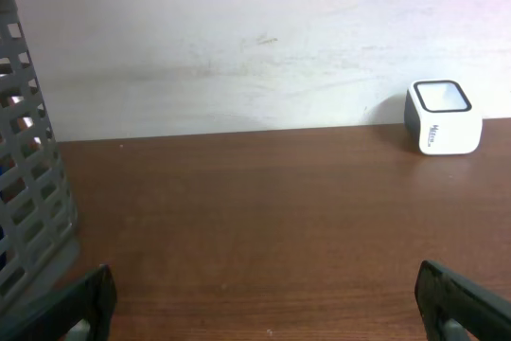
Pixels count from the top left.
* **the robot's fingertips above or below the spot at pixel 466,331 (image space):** above
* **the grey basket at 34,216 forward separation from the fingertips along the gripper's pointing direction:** 6 in
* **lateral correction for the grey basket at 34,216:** left
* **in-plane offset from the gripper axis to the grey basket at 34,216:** left 8 in, down 3 in
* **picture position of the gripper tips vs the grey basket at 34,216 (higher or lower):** lower
